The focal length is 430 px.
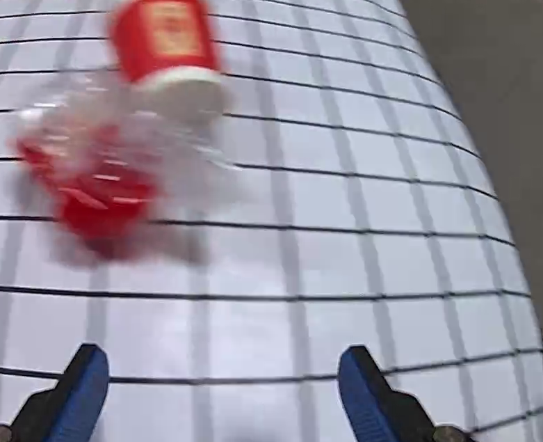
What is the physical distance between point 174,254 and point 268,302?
0.153 ft

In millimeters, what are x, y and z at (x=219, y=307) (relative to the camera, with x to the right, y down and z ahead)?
(-22, 36, 175)

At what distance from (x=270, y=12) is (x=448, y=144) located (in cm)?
17.0

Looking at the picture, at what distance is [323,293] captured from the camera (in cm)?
19.1

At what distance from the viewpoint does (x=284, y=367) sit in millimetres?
168

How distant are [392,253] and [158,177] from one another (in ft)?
0.402

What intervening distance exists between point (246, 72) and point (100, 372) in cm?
21.4

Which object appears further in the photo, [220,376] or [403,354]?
[403,354]

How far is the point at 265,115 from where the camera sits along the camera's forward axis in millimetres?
243

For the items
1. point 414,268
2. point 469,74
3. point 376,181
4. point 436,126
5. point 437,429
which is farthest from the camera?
point 469,74

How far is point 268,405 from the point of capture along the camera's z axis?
6.21 inches

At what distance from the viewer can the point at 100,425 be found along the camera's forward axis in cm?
13.7

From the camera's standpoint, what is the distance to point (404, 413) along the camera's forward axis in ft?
0.278

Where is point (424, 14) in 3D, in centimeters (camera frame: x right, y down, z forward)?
(67.8, -88.1, 159.2)

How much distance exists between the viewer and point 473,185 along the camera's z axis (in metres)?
0.261

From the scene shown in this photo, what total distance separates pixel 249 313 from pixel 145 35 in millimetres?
142

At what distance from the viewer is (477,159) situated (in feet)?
0.913

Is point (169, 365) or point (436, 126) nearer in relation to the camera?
point (169, 365)

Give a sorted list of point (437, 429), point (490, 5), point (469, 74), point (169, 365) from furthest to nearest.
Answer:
point (469, 74) → point (490, 5) → point (169, 365) → point (437, 429)

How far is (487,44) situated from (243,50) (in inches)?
61.25

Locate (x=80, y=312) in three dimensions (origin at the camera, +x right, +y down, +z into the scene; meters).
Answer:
(-0.078, 0.037, 0.158)

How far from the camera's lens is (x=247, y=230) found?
0.198 m

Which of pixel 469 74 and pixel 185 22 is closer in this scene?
pixel 185 22
